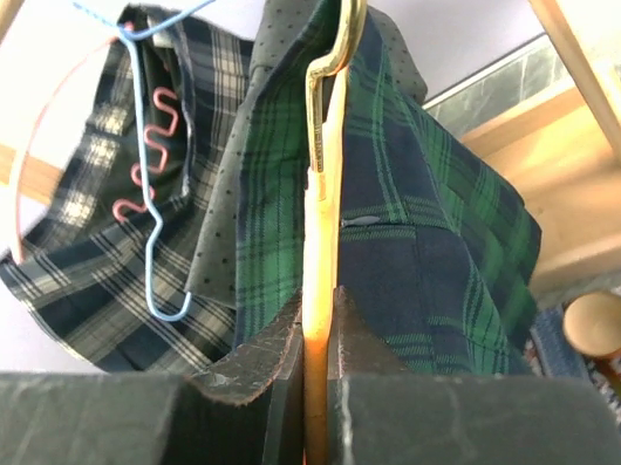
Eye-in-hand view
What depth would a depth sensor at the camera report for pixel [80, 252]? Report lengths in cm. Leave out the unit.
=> 44.7
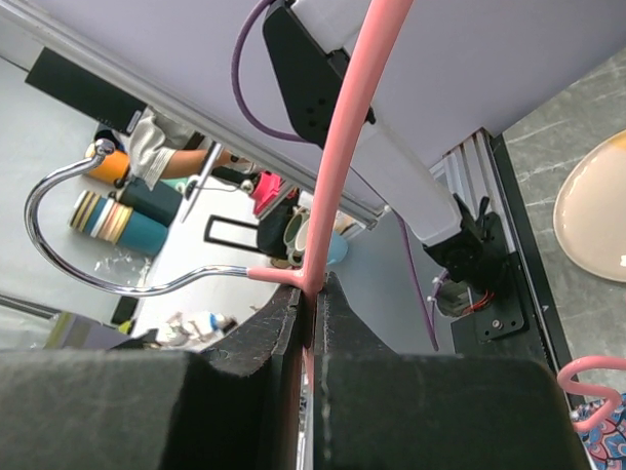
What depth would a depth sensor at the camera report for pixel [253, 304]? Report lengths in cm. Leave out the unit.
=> 237.1
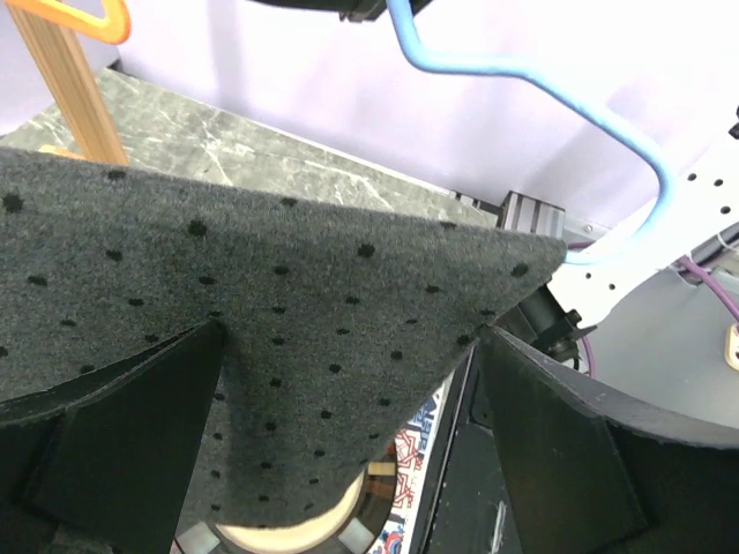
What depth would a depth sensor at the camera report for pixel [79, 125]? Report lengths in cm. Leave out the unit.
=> 46.8
